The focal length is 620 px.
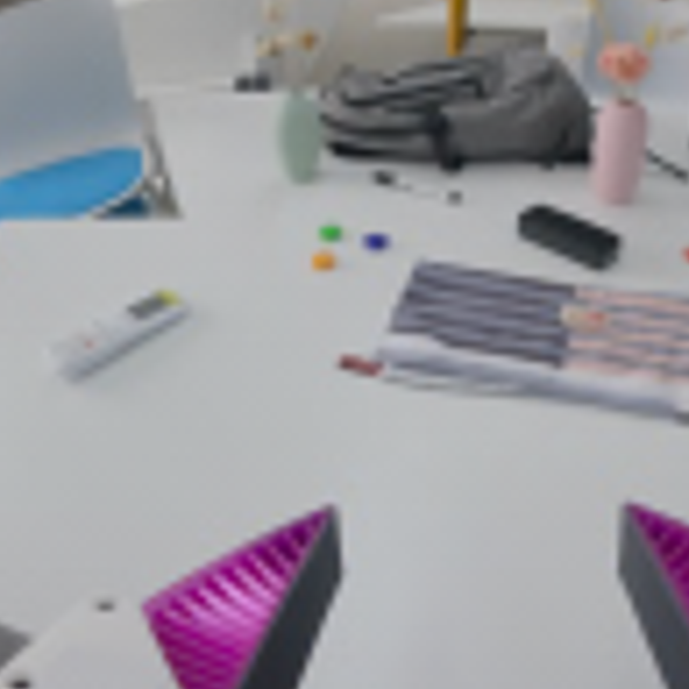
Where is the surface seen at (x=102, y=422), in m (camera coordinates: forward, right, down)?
(0.547, -0.229, 0.075)

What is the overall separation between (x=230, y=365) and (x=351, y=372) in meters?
0.120

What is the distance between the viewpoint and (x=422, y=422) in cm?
52.3

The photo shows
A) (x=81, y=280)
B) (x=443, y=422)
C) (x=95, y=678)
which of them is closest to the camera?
(x=95, y=678)

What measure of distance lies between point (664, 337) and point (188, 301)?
514 millimetres

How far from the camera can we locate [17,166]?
124.4 cm

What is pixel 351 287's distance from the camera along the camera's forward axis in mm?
695

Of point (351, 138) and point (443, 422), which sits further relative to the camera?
point (351, 138)

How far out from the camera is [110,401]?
0.569 metres

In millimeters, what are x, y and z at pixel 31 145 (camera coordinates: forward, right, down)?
(1241, -743, -419)

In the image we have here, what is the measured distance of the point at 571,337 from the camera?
0.582m

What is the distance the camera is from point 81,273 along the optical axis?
2.488 ft

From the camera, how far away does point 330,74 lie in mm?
2979

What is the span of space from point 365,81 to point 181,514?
2.632ft

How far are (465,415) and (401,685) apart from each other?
0.249 metres

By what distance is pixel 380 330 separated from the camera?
0.630 m

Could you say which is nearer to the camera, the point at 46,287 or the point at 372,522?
the point at 372,522

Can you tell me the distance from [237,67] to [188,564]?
166.5 centimetres

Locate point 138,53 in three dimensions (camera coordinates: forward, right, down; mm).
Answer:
(1698, -681, -859)

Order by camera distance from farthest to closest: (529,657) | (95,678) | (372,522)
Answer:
(372,522), (529,657), (95,678)

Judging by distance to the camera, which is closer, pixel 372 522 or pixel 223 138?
pixel 372 522

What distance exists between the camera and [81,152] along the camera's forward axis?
1.281m

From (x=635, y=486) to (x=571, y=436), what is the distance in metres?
0.072
